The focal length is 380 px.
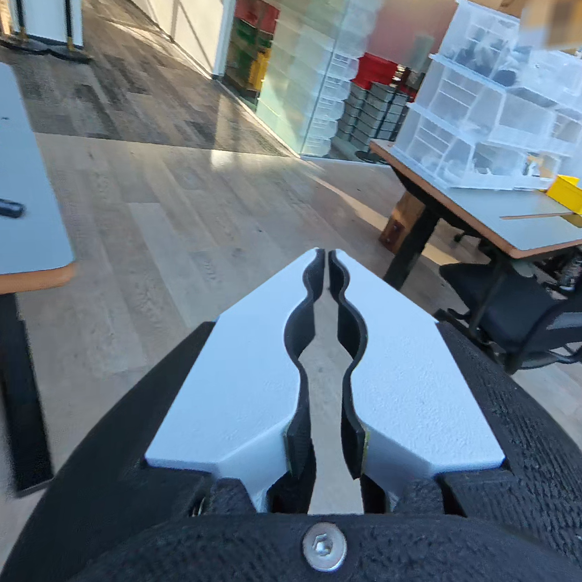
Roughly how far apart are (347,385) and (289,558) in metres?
0.035

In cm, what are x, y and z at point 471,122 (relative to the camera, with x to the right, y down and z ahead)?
(61.7, -57.0, 119.5)

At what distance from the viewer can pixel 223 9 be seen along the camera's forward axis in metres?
3.930

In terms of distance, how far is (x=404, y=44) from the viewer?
10.020 ft

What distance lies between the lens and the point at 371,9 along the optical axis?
271.7 centimetres

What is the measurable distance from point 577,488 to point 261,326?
7.0 cm

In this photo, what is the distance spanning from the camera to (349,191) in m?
3.065

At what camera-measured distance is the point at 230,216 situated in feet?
7.362

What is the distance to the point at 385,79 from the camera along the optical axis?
12.406 feet

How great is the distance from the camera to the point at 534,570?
0.148 feet

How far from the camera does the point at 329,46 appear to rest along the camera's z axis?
283.3 centimetres

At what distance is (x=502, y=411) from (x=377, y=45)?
362.4 cm

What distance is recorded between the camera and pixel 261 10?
12.353ft

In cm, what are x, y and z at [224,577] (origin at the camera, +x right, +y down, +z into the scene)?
(-0.8, 3.6, 4.9)

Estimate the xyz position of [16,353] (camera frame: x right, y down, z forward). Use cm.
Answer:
(-65.2, 14.8, 99.5)
